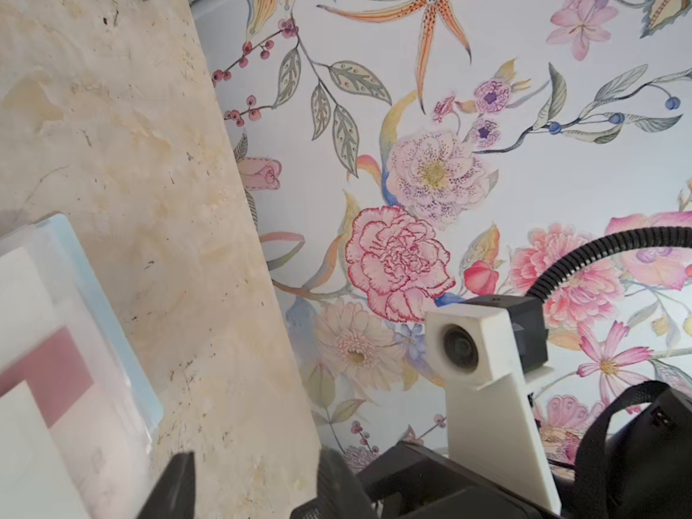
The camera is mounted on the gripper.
In terms of distance to the camera, which is greater: the spot at (126, 325) or the spot at (422, 49)?
spot at (422, 49)

The spot at (453, 366) is less than 5in from camera, true?
Nope

The spot at (612, 101) is how far from the camera, in inches?
20.1

From the camera, how far is the spot at (268, 424), in inches?
16.6

Camera-to-spot at (265, 166) range, in inches?
22.4

